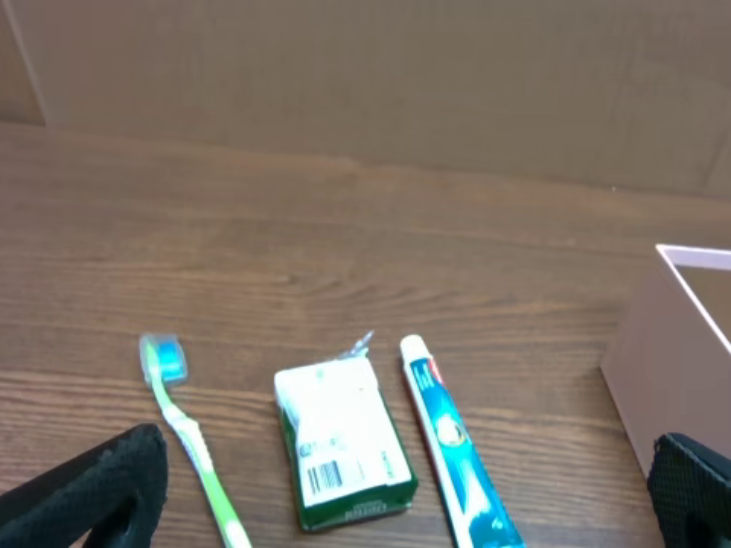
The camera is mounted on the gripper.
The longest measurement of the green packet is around 3.5 in.
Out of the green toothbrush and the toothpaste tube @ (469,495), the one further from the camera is the green toothbrush.
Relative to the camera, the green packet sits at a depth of 9.0 in.
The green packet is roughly 2.1 in across.
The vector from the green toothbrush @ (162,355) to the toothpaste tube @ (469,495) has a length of 7.9 in.
